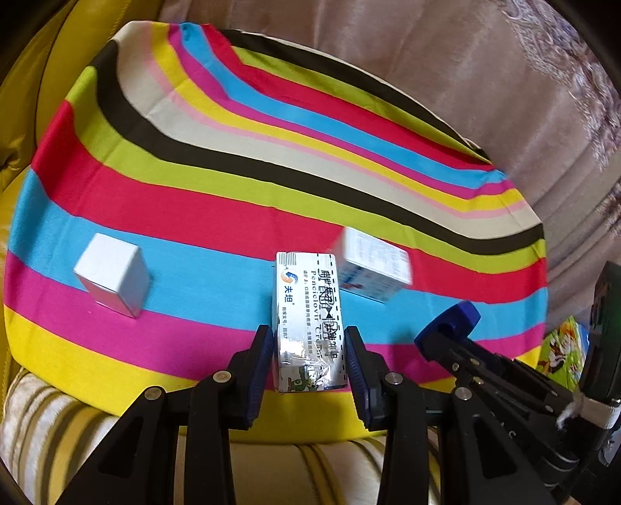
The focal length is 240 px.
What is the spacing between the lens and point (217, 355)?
14.8 cm

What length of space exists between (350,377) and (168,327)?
4.91 inches

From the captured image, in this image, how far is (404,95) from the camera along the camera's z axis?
0.417m

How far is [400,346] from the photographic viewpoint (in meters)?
0.208

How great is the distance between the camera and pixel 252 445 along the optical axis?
0.122 m

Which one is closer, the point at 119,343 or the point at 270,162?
the point at 119,343

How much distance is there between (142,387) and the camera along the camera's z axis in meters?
0.115

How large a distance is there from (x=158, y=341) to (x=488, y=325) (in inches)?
16.33

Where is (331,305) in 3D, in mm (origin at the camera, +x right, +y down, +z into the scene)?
(12, 18, 118)

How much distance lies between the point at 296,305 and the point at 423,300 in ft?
0.657

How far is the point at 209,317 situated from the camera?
0.524 ft

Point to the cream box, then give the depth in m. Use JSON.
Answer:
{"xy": [309, 311], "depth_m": 0.114}

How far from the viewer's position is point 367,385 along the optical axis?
7.6 cm

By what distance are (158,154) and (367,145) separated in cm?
39.5

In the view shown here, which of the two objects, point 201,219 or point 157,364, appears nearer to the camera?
point 157,364

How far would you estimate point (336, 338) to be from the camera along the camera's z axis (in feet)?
0.367

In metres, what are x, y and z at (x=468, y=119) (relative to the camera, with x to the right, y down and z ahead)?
(0.443, -0.407, 0.446)

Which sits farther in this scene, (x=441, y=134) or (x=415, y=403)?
(x=441, y=134)
